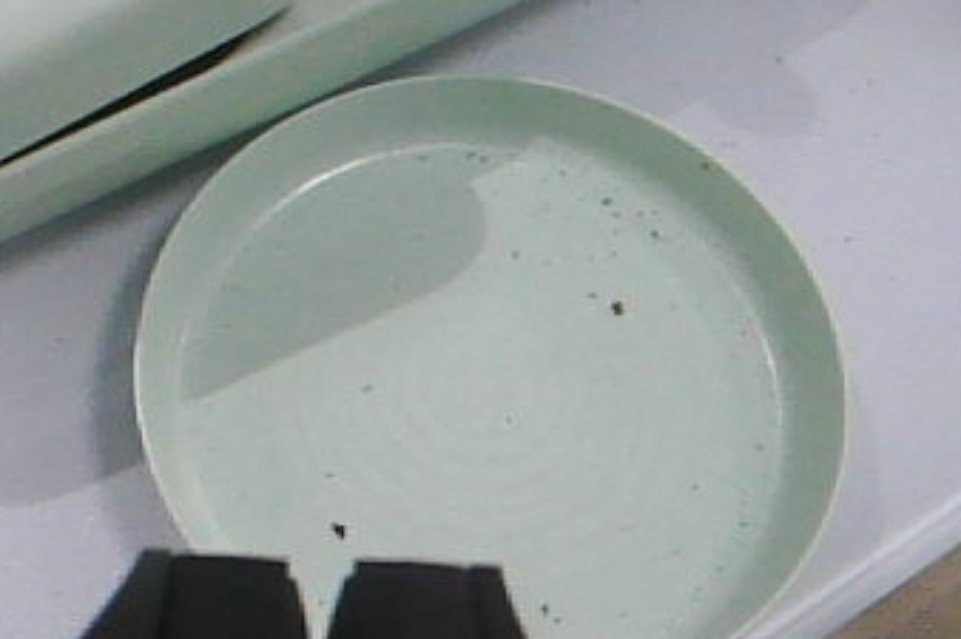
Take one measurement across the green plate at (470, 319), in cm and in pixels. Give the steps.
True size ≈ 18.4 cm
Edge pixels: (154, 275), (837, 473)
Size in the image = √((837 − 154)² + (473 − 275)²) = 711 px
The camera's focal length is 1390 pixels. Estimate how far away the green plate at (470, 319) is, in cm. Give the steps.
Distance from the camera = focal length × true size / size in the image = 1390 × 18.4 / 711 = 36.0 cm
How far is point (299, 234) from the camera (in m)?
0.397
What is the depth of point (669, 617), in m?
0.348
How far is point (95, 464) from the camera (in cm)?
37.0
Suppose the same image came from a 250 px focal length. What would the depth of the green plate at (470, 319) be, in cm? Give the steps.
Distance from the camera = focal length × true size / size in the image = 250 × 18.4 / 711 = 6.5 cm
